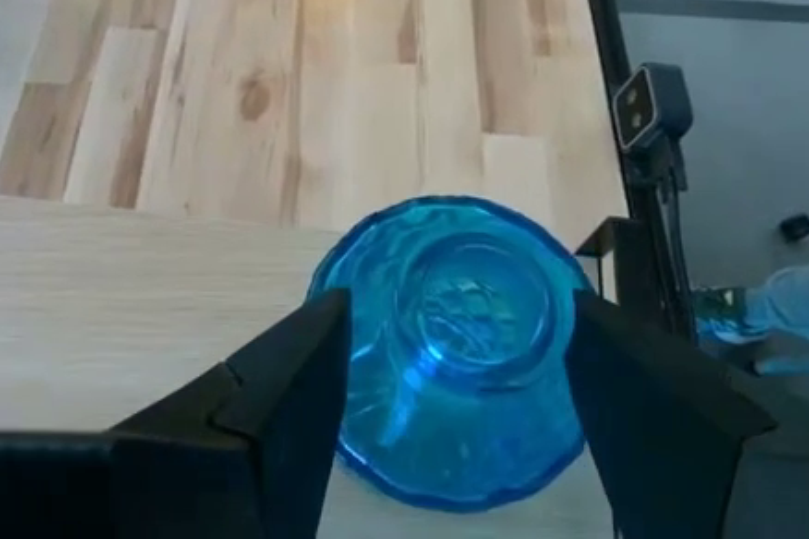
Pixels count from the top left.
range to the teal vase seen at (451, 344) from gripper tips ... 0.2 in
